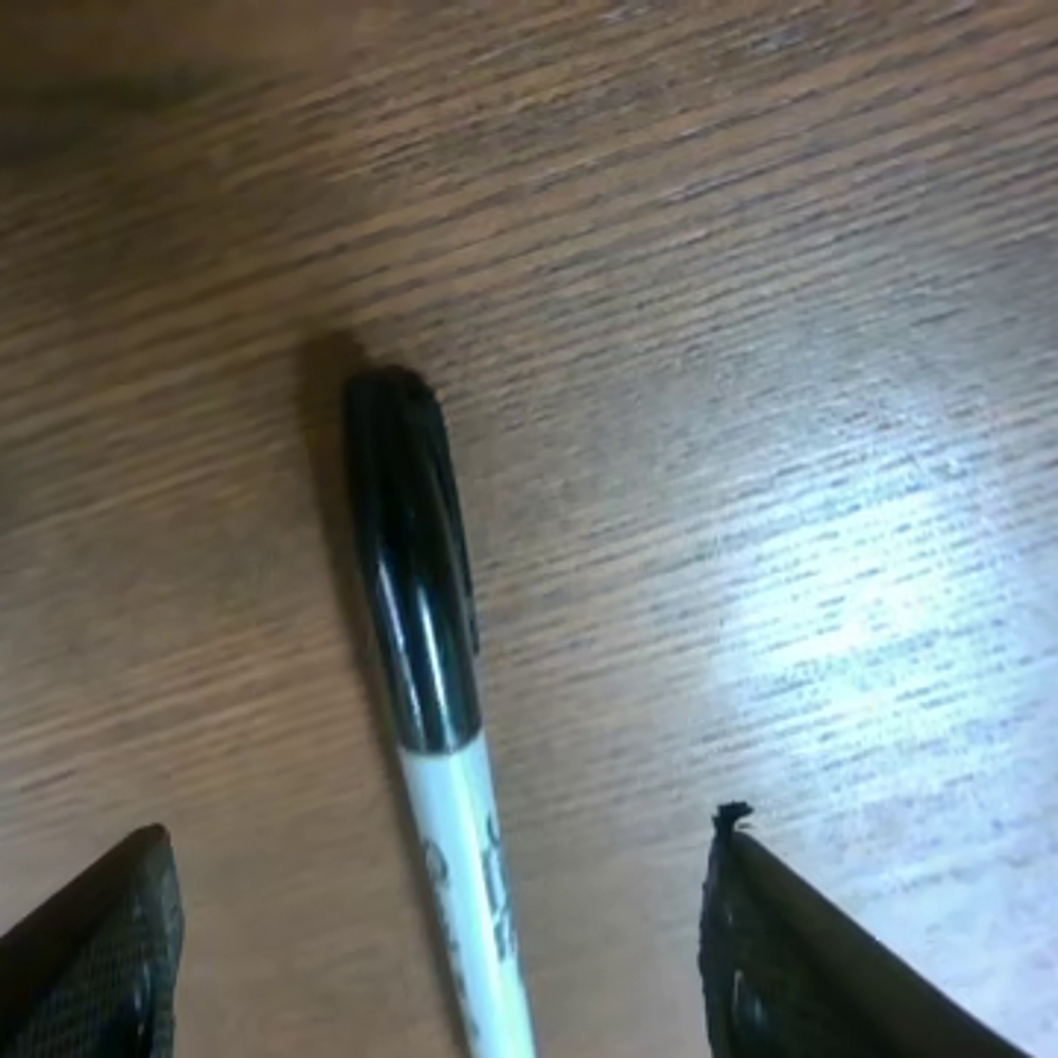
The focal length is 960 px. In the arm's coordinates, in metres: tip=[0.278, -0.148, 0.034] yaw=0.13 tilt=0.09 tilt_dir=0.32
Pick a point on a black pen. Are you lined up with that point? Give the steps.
Black pen: pixel (404, 495)
Where the gripper would land: (420, 684)
Gap right in the picture ≈ -0.002 m
Gap up in the picture ≈ 0.026 m
Picture right, in the arm's axes = (cos(yaw), sin(yaw)) = (cos(0.13), sin(0.13)) = (0.992, 0.130)
Picture up, in the arm's axes = (-sin(yaw), cos(yaw)) = (-0.130, 0.992)
Move = gap right × picture right + gap up × picture up = -0.002 × (0.992, 0.130) + 0.026 × (-0.130, 0.992) = (-0.005, 0.026) m
New position = tip + move = (0.278, -0.148) + (-0.005, 0.026) = (0.273, -0.122) m
Distance to move = √((-0.005)² + 0.026²) = 0.026 m
Lined up (within 0.02 m)? 0.026 ≥ 0.02, so no
